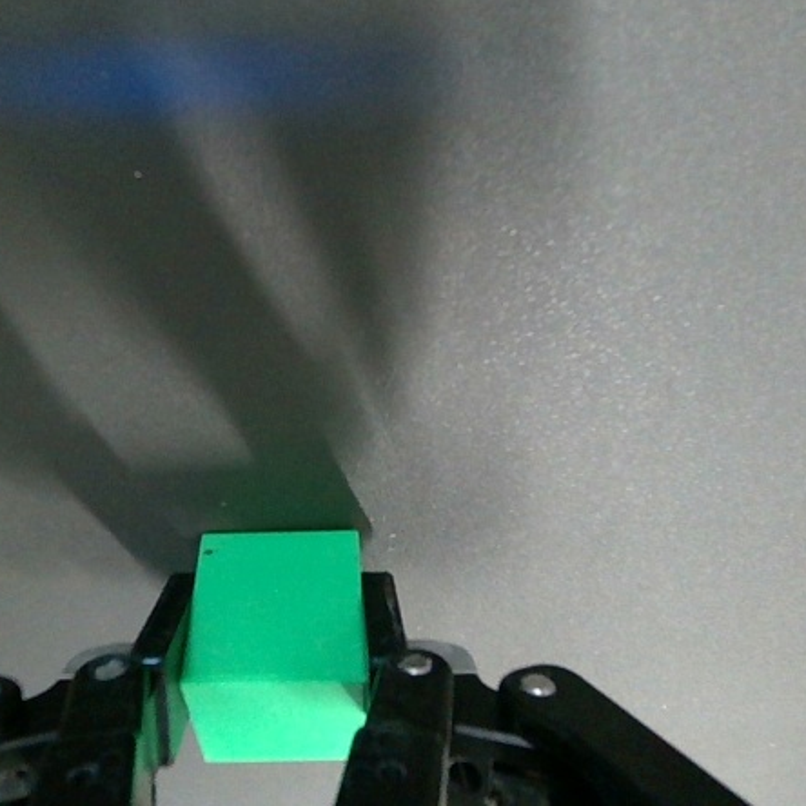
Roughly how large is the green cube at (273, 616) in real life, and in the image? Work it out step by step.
Actual size ≈ 4.6 cm
Edge pixels: (271, 534), (277, 761)
Size in pixels = sqrt((277 - 271)^2 + (761 - 534)^2) = 227 px
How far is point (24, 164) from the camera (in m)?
0.10
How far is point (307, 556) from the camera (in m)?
0.15
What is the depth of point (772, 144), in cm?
10.1
